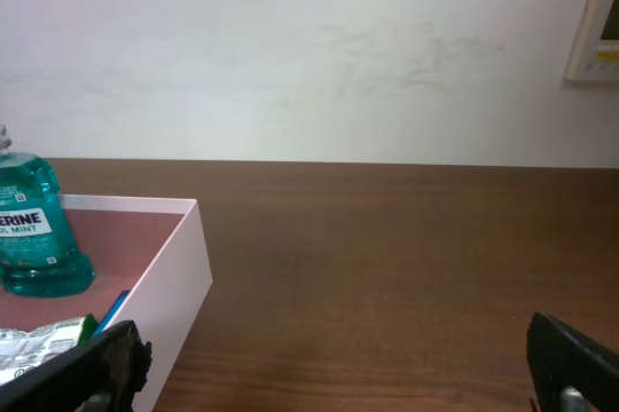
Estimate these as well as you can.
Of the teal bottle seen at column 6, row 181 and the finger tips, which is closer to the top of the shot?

the teal bottle seen at column 6, row 181

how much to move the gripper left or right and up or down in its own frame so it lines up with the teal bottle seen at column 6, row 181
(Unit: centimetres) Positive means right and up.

-23.9, -2.8

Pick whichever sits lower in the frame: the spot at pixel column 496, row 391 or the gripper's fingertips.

the spot at pixel column 496, row 391

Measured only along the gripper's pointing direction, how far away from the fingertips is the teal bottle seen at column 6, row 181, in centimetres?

18.7

